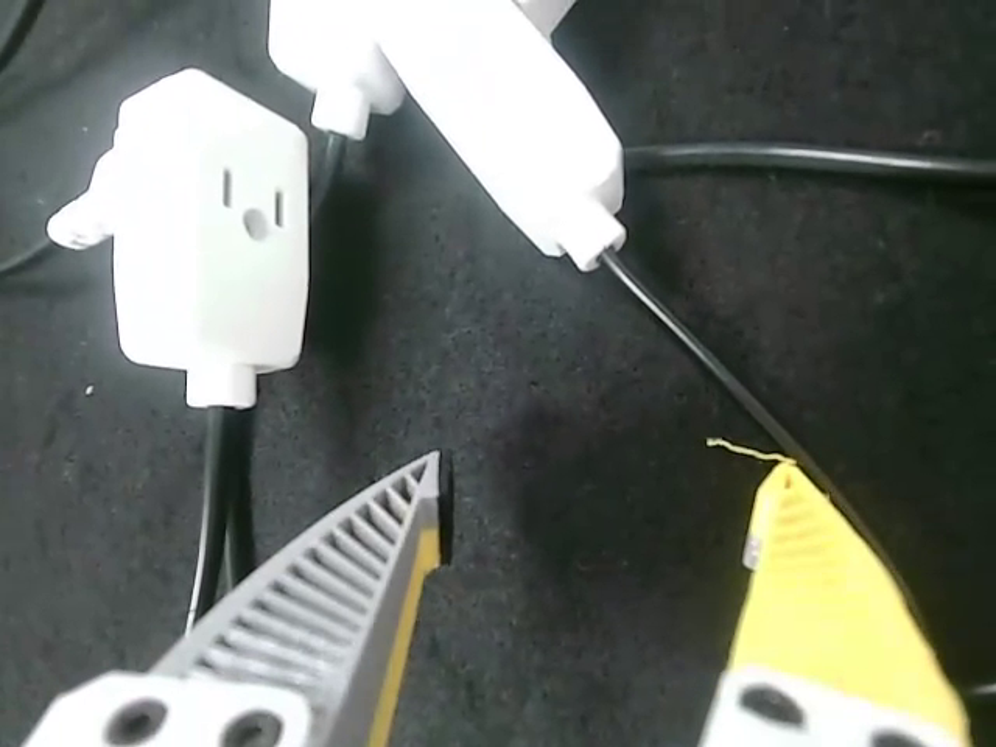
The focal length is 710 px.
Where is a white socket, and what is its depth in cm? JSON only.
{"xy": [206, 234], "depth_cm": 11.9}
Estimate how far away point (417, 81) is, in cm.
12.1
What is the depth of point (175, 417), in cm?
16.0
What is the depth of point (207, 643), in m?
0.083
